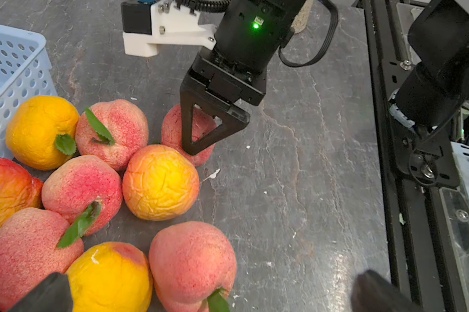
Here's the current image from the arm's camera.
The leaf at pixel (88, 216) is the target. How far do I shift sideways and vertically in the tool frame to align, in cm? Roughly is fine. left 10 cm, down 10 cm
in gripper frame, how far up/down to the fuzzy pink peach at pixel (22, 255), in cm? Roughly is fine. down 9 cm
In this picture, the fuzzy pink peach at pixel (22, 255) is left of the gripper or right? left
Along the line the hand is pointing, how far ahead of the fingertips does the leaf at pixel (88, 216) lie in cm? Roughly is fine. 13 cm
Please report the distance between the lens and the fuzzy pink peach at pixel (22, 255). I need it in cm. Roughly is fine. 22 cm
